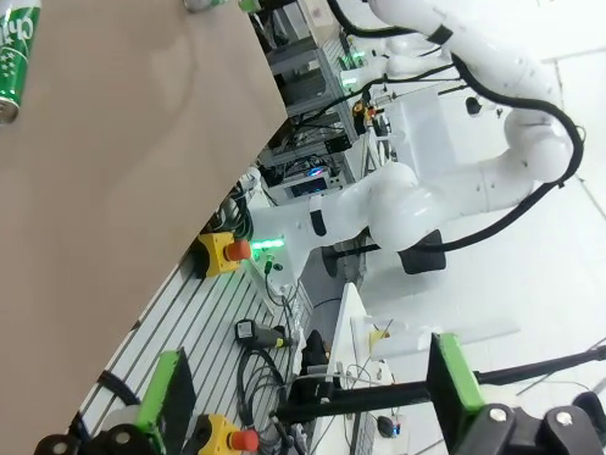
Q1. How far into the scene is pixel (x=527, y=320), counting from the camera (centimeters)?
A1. 251.3 cm, roughly.

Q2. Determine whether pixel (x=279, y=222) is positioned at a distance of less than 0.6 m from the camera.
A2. No

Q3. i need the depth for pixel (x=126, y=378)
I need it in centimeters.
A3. It's roughly 58.9 cm from the lens.

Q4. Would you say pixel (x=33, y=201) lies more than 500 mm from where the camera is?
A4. No

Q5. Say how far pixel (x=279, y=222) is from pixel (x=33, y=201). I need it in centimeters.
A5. Looks like 66.4 cm.

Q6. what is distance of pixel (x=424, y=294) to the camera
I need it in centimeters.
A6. Approximately 319.2 cm.

